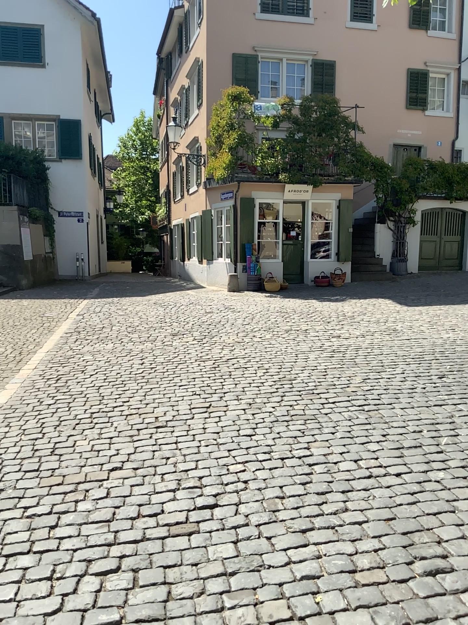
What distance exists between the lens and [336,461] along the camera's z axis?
3.56 metres

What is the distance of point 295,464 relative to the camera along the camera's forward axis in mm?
3537

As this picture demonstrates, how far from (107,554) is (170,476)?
88 centimetres

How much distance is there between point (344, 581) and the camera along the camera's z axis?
235 cm

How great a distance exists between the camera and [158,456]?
3799 mm

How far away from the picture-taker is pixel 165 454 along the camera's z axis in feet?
12.6

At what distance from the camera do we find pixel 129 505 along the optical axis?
3.09 m

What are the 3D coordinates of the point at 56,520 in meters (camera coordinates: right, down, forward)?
(-1.01, 1.18, 2.94)

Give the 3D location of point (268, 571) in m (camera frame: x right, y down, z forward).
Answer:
(0.16, 1.22, 2.44)

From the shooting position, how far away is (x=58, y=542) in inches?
107

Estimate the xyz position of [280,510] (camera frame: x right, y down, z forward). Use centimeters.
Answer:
(26, 113, 296)

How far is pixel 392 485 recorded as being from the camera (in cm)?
320

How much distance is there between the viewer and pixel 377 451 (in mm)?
3668

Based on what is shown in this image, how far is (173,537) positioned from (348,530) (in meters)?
0.93
